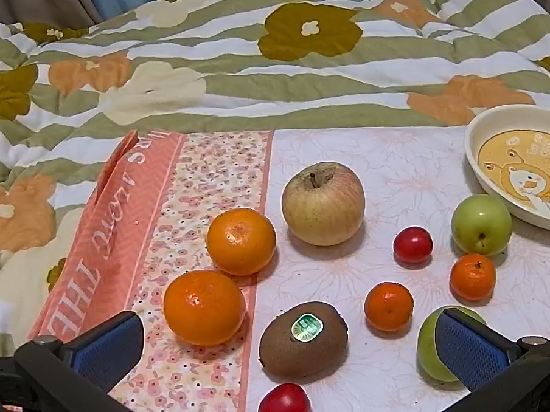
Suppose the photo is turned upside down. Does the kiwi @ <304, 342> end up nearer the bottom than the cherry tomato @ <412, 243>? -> no
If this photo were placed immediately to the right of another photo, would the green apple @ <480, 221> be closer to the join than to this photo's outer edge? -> no
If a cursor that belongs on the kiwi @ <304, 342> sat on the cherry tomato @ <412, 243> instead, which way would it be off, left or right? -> right
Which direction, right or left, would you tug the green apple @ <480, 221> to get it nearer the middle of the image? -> left
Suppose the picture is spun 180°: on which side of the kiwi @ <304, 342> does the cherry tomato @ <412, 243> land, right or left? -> left
